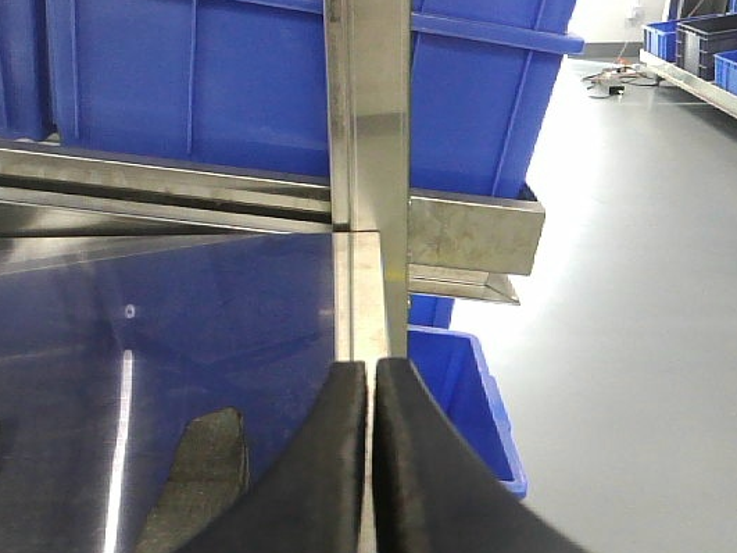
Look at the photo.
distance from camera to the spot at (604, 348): 1.99 m.
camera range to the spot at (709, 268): 2.39 m.
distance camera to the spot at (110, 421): 0.36 m.
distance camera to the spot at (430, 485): 0.08 m.
